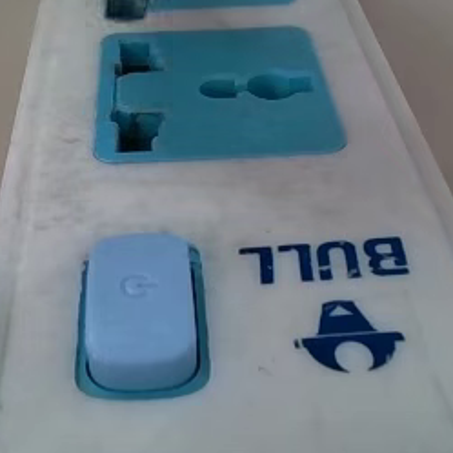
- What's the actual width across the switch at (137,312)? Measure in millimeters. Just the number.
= 11
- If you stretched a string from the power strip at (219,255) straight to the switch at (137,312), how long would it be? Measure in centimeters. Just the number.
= 1.3
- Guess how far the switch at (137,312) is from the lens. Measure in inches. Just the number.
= 2.7
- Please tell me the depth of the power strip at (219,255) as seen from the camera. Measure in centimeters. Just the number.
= 7.7
